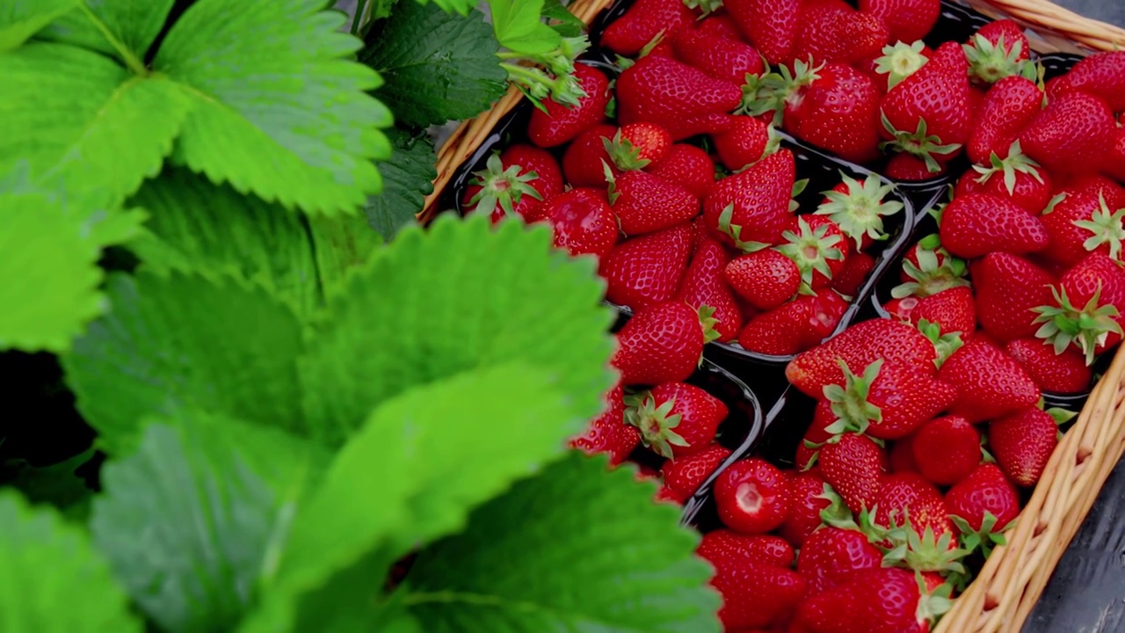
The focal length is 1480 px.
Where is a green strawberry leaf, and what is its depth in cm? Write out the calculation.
Pixel: (555, 537)
Endpoints: (408, 576), (704, 562)
Size in pixels = sqrt((704 - 408)^2 + (576 - 562)^2) = 296 px
True size: about 6.0 cm
Depth = focal length * true size / size in pixels = 1480 * 6.0 / 296 = 30.0 cm
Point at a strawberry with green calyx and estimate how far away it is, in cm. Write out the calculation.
Pixel: (675, 418)
Endpoints: (626, 415), (726, 418)
Size in pixels = sqrt((726 - 626)^2 + (418 - 415)^2) = 100 px
True size: about 3.3 cm
Depth = focal length * true size / size in pixels = 1480 * 3.3 / 100 = 48.8 cm
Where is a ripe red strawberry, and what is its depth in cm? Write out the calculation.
Pixel: (860, 353)
Endpoints: (786, 373), (927, 338)
Size in pixels = sqrt((927 - 786)^2 + (373 - 338)^2) = 145 px
True size: about 4.8 cm
Depth = focal length * true size / size in pixels = 1480 * 4.8 / 145 = 49.0 cm
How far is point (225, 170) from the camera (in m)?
0.327
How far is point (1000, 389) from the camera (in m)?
0.478
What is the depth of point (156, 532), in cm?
27.8
